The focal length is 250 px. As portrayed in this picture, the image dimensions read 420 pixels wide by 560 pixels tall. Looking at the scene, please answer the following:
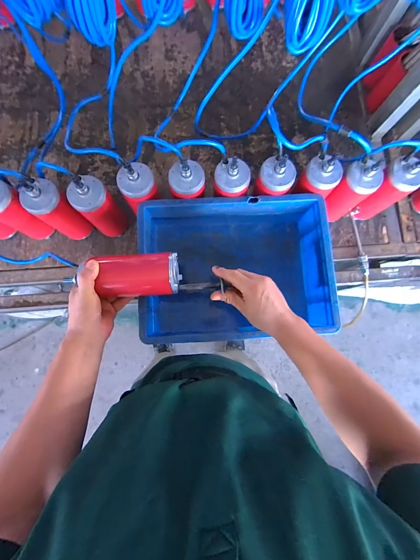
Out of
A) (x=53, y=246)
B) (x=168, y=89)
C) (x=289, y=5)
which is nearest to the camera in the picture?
(x=289, y=5)

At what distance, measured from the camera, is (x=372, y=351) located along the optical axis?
1.399 m

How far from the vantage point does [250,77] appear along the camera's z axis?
0.763 m

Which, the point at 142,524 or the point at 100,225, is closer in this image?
the point at 142,524

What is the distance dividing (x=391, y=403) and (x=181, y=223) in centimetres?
53.0

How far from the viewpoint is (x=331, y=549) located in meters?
0.170

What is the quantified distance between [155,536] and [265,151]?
799 mm

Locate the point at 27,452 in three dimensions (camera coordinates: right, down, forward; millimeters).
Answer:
(-228, 216, 310)

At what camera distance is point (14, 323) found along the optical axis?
53.78 inches

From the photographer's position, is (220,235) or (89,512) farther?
(220,235)

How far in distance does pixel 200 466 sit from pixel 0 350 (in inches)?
64.36

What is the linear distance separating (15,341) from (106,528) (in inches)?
61.05

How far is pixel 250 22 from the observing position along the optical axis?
15.01 inches

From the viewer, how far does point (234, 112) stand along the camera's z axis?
0.739m

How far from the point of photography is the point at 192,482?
211mm

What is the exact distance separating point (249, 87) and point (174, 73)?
0.745 ft

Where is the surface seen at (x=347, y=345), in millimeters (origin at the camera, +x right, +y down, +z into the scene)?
(780, 372, 1399)

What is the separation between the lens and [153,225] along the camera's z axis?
60.9cm

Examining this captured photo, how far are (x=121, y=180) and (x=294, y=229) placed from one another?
42.3cm

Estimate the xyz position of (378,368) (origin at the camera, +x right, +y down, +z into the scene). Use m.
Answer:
(0.942, 0.492, 1.381)

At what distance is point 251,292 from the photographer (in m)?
0.418

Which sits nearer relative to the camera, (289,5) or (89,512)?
(89,512)

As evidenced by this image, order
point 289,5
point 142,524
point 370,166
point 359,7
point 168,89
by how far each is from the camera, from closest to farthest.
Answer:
point 142,524 < point 289,5 < point 359,7 < point 370,166 < point 168,89
